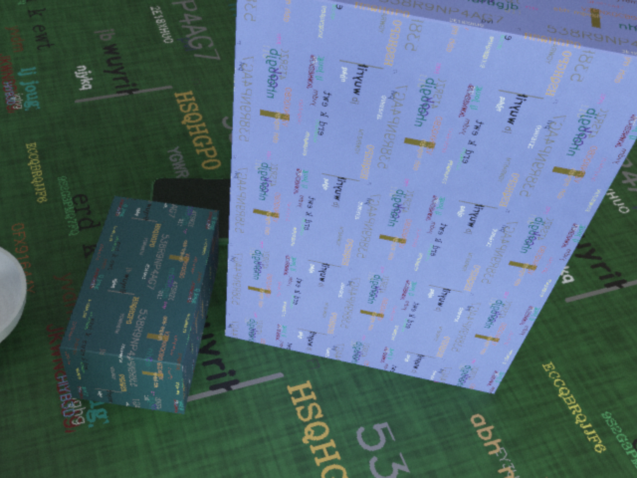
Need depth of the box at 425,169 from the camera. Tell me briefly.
0.414m, roughly.

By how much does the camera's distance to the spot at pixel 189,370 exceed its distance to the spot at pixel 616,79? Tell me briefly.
0.162m more distance.

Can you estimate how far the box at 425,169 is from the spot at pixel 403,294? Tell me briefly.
Roughly 0.107m in a straight line.

